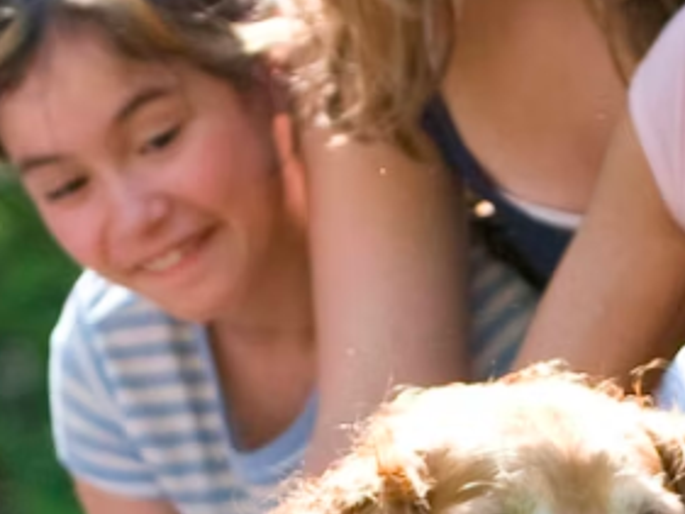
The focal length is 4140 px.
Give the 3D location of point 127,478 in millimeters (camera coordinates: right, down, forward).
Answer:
(-240, 248, 4642)

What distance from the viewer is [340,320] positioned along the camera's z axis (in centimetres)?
428

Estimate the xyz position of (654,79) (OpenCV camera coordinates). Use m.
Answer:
(0.30, -0.17, 3.99)

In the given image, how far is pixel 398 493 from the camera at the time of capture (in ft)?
10.9

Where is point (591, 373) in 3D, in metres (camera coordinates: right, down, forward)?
(0.24, 0.11, 3.96)

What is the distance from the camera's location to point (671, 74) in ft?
13.0

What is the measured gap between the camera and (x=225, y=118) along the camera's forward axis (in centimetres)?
446

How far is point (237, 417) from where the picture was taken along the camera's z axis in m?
4.60

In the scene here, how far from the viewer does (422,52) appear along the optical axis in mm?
4324

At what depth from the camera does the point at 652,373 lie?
410 cm

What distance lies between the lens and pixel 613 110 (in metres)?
4.34

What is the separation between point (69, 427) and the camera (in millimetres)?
4688
